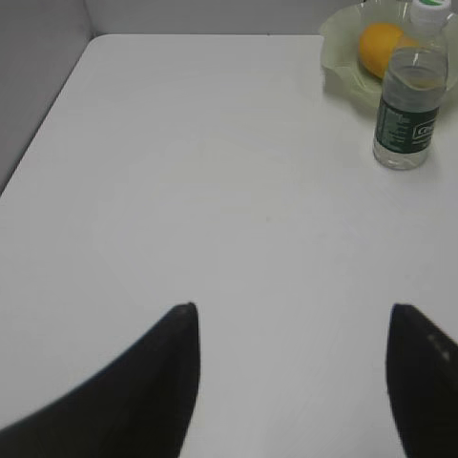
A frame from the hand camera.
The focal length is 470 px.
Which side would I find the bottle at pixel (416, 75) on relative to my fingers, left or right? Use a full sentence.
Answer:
Relative to the gripper, the bottle at pixel (416, 75) is on the right.
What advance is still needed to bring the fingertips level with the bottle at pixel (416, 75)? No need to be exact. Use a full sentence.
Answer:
For the fingertips to be even with the bottle at pixel (416, 75), the arm must advance 34 cm.
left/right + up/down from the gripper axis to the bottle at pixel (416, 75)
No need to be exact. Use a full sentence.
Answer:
To center the bottle at pixel (416, 75) on the tool axis, the gripper moves 12 cm to the right and 4 cm up.
